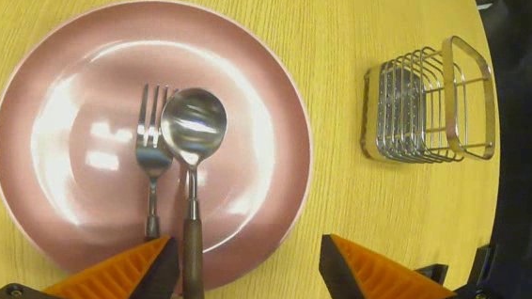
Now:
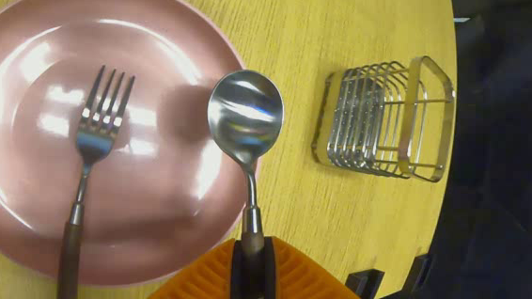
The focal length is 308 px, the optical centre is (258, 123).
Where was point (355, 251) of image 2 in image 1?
[417, 246]
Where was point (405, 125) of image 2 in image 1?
[449, 108]
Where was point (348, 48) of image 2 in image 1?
[380, 44]
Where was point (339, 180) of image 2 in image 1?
[392, 174]
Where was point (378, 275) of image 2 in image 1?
[442, 269]
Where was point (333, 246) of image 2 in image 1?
[394, 243]
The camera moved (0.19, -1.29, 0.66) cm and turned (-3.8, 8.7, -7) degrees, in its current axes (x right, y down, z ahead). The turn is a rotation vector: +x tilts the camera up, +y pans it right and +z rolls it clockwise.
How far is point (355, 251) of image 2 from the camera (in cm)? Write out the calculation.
Same point in image 1: (417, 246)
Lens distortion: too large to triangulate
Depth by eye ≈ 31.3 cm
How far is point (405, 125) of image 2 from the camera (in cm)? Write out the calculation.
Same point in image 1: (449, 108)
Lens distortion: too large to triangulate
Depth by eye ≈ 19.1 cm
